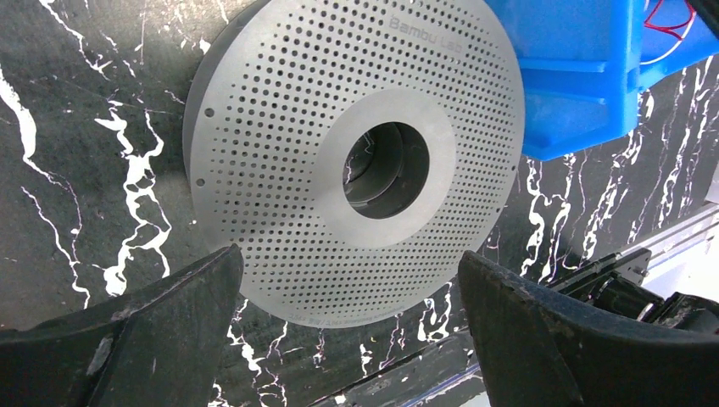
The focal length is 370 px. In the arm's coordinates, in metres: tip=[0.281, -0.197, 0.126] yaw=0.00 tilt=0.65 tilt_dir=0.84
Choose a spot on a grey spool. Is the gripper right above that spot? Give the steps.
Grey spool: pixel (328, 76)
Where the gripper would land: (309, 211)
Gap right in the image ≈ 0.011 m
Gap up in the image ≈ 0.064 m
Image right, in the arm's axes = (cos(yaw), sin(yaw)) = (cos(0.00), sin(0.00)) = (1.000, 0.000)
Image up, in the arm's axes = (-sin(yaw), cos(yaw)) = (0.000, 1.000)
Move = gap right × image right + gap up × image up = 0.011 × (1.000, 0.000) + 0.064 × (0.000, 1.000) = (0.011, 0.064) m
Goal = tip + move = (0.281, -0.197) + (0.011, 0.064) = (0.292, -0.133) m
Distance to move = √(0.011² + 0.064²) = 0.065 m
Lined up (within 0.02 m)? 0.065 ≥ 0.02, so no
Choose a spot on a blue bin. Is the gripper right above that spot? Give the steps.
Blue bin: pixel (582, 41)
Where the gripper would land: (309, 211)
Gap right in the image ≈ 0.151 m
Gap up in the image ≈ 0.081 m
Image right, in the arm's axes = (cos(yaw), sin(yaw)) = (cos(0.00), sin(0.00)) = (1.000, 0.000)
Image up, in the arm's axes = (-sin(yaw), cos(yaw)) = (0.000, 1.000)
Move = gap right × image right + gap up × image up = 0.151 × (1.000, 0.000) + 0.081 × (0.000, 1.000) = (0.151, 0.081) m
Goal = tip + move = (0.281, -0.197) + (0.151, 0.081) = (0.432, -0.116) m
Distance to move = √(0.151² + 0.081²) = 0.171 m
Lined up (within 0.02 m)? 0.171 ≥ 0.02, so no
